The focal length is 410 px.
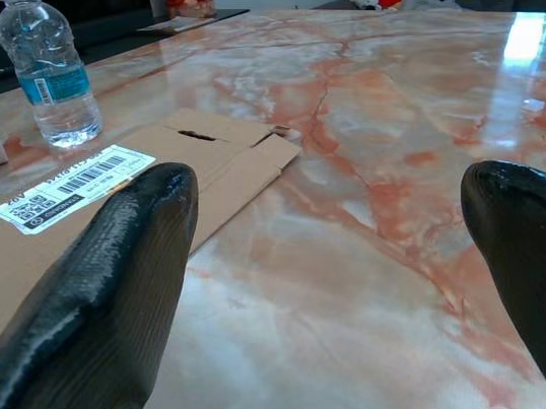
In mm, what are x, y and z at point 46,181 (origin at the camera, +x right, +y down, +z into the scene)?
(-161, -17, 292)

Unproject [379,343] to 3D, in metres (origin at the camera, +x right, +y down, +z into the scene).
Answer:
(0.044, 0.057, 0.171)

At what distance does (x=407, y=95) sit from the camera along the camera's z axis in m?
0.397

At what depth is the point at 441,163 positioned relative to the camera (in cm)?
28.4

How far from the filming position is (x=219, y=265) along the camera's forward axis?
0.218 meters

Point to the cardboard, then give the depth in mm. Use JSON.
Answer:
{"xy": [62, 235], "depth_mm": 243}

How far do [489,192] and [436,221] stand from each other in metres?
0.152

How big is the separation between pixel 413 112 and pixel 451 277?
207 millimetres

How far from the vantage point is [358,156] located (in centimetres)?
30.1

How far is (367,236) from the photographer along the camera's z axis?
22.7cm

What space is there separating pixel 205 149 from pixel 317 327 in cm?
19.1

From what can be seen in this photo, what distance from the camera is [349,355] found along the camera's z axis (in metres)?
0.168

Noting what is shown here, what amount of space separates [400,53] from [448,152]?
282mm

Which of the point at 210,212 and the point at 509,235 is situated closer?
the point at 509,235

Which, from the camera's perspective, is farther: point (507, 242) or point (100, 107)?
point (100, 107)

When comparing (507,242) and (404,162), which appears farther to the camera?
(404,162)

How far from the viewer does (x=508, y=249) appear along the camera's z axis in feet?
0.273

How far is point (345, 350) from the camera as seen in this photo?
17.0cm
